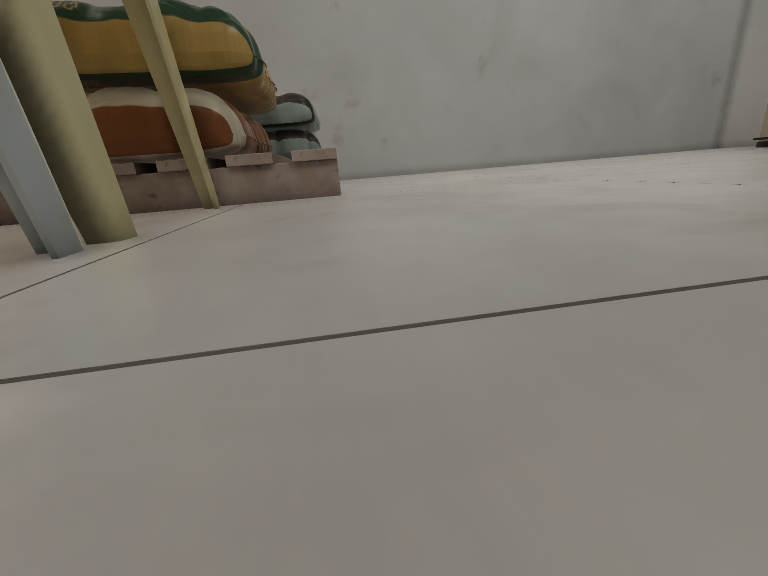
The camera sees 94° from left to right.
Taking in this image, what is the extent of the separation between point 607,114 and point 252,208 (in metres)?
2.122

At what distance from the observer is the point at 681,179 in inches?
18.94

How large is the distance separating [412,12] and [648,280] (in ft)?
6.489

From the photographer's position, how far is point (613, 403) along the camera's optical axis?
0.225 ft

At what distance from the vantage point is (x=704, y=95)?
197.4 centimetres

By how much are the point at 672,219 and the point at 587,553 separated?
0.260m

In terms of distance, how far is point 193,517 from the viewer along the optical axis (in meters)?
0.052

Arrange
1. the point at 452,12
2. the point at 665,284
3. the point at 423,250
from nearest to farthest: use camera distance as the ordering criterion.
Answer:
the point at 665,284
the point at 423,250
the point at 452,12

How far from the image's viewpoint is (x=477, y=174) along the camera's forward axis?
1186mm

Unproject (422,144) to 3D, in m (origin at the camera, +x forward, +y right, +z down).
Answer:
(1.830, 0.198, -0.738)

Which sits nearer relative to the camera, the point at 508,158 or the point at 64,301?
the point at 64,301

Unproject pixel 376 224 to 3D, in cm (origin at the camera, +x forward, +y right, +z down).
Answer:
(31.0, -0.7, -5.5)

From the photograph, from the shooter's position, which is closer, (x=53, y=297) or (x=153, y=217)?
(x=53, y=297)

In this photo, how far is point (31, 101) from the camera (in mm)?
287

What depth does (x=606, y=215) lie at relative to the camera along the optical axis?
264 mm

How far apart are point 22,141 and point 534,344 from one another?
36.4cm

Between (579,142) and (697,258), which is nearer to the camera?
(697,258)

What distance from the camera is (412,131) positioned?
5.917 ft

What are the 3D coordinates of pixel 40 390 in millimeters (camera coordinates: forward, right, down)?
(90, -87, 26)

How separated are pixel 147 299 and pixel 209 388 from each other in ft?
0.314

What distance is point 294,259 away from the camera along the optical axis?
0.677ft

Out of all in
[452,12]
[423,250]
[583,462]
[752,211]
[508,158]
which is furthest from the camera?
[508,158]

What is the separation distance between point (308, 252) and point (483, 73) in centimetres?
194.5
